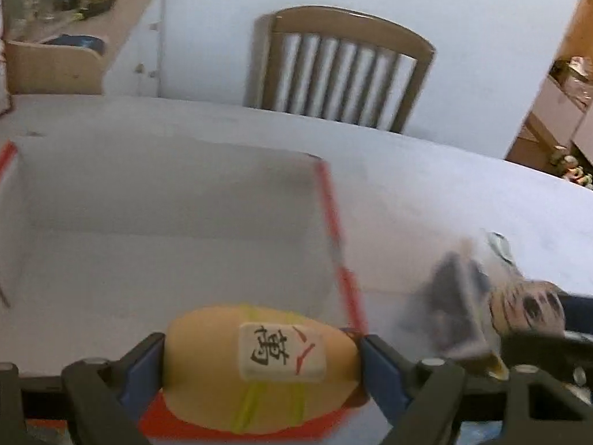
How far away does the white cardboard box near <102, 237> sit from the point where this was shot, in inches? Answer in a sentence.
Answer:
Relative to the camera, the white cardboard box near <102, 237> sits at a depth of 15.9 inches.
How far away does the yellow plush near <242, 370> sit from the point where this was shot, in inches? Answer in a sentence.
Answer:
Relative to the camera, the yellow plush near <242, 370> sits at a depth of 5.0 inches.
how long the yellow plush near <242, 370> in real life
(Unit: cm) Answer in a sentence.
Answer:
The longest measurement of the yellow plush near <242, 370> is around 6.3 centimetres.
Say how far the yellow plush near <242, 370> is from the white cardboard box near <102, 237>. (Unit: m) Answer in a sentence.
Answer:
The yellow plush near <242, 370> and the white cardboard box near <102, 237> sit about 0.323 metres from each other.
